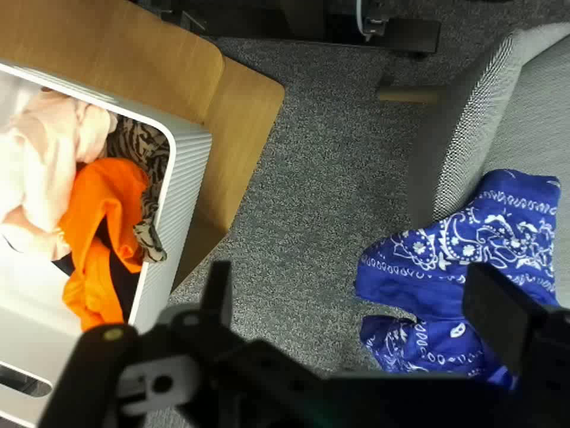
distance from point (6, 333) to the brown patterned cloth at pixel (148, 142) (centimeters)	37.9
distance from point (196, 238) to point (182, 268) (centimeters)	19.0
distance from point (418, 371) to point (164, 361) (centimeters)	38.6
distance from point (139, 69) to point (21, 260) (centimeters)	32.7
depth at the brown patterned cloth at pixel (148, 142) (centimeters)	43.5
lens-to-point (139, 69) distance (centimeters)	53.6
